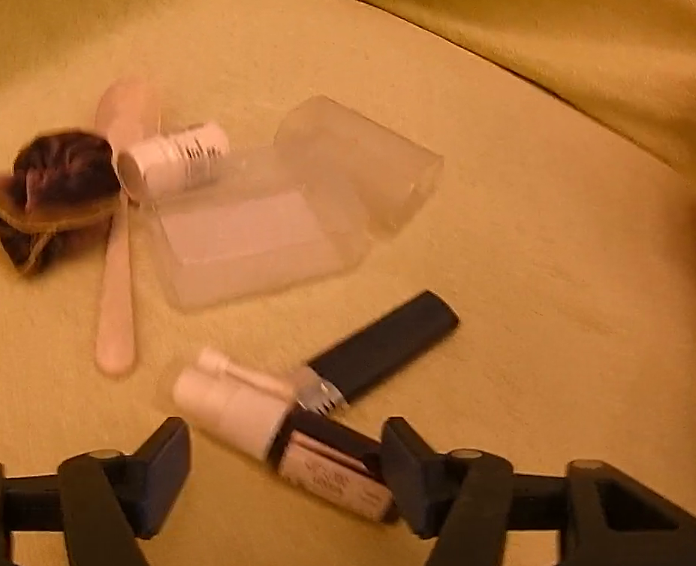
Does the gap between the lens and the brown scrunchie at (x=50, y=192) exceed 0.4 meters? No.
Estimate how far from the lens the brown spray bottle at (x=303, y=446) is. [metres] 0.168 meters.
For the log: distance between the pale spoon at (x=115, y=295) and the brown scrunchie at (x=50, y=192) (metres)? 0.048 meters.
